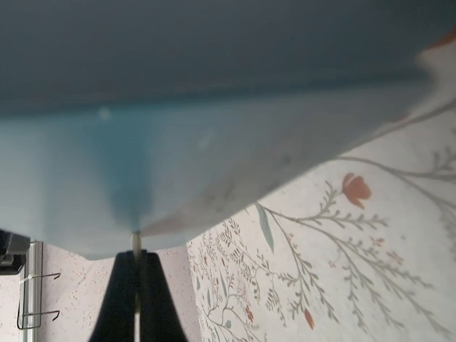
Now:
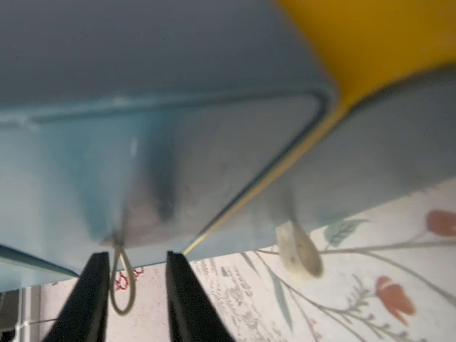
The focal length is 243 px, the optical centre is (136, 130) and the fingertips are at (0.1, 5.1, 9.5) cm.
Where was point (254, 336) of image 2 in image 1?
[241, 268]
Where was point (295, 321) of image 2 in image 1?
[276, 241]
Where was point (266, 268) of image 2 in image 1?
[254, 203]
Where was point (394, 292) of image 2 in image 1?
[356, 184]
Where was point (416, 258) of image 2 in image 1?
[374, 148]
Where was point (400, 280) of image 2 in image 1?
[361, 172]
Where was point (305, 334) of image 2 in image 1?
[284, 249]
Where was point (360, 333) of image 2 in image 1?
[327, 230]
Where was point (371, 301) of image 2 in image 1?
[338, 199]
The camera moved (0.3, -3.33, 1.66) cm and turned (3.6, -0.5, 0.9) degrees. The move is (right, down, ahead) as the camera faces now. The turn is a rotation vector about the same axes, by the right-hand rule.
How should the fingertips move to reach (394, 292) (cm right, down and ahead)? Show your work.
Same point in image 1: (356, 184)
Lens distortion: small
With the camera's turn undone = (356, 184) rotated by (-3.6, 0.5, -0.9) degrees = (364, 197)
Parallax in y = 197 − 292 = -95 px
Pixels from centre = 197 − 130 = 67 px
Depth = (focal length × move down − pixels from centre × move ahead) / parallax = (243 × (-3.33) − 67 × 1.66) / (-95) = (-809.19 − 111.22) / (-95) = -920.41 / (-95) = 9.7 cm
Right of the camera ≈ 10.3 cm
Down from the camera ≈ 6.1 cm
Offset = (right, down, depth) − fingertips = (10.3, 6.1, 9.7) − (0.1, 5.1, 9.5) = (10.2, 1.0, 0.2) cm
Is that point where the fingertips would close? no
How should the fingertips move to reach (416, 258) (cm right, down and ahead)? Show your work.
Same point in image 1: (374, 148)
Lens distortion: small
With the camera's turn undone = (374, 148) rotated by (-3.6, 0.5, -0.9) degrees = (380, 160)
Parallax in y = 160 − 258 = -98 px
Pixels from centre = 160 − 130 = 30 px
Depth = (focal length × move down − pixels from centre × move ahead) / parallax = (243 × (-3.33) − 30 × 1.66) / (-98) = (-809.19 − 49.8) / (-98) = -858.99 / (-98) = 8.8 cm
Right of the camera ≈ 10.1 cm
Down from the camera ≈ 4.3 cm
Offset = (right, down, depth) − fingertips = (10.1, 4.3, 8.8) − (0.1, 5.1, 9.5) = (10.0, -0.8, -0.7) cm
Is that point where the fingertips would close? no
